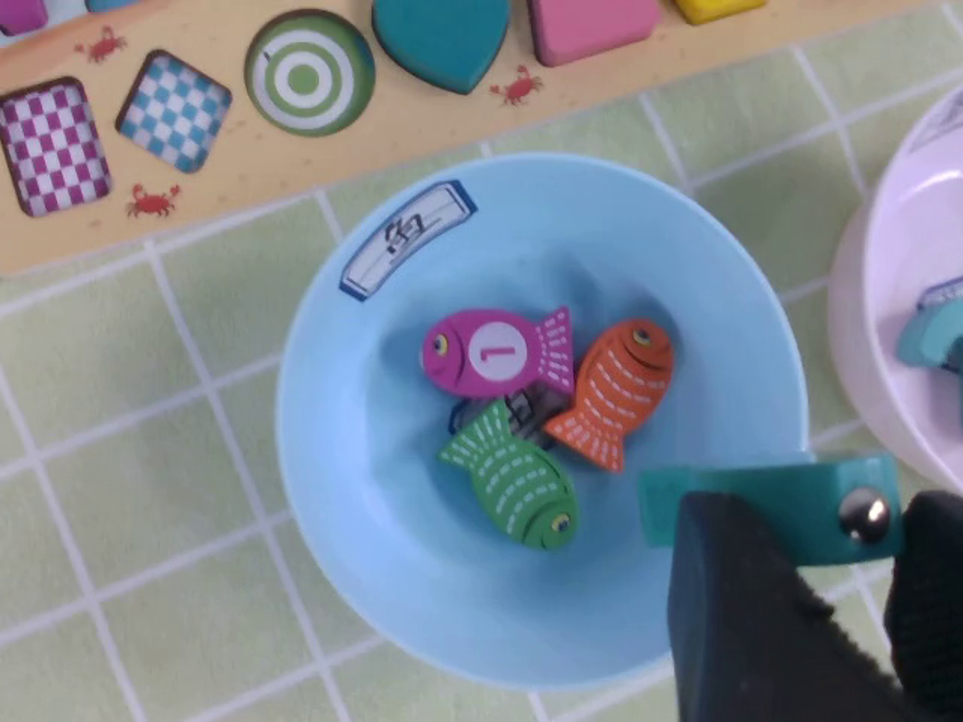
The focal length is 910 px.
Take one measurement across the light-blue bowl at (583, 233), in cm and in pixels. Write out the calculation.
Real size ≈ 12.2 cm
Edge pixels: (380, 630), (675, 191)
Apparent size = sqrt((675 - 380)^2 + (630 - 191)^2) = 529 px
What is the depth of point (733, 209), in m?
0.263
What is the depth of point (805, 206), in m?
0.264
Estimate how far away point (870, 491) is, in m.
0.113
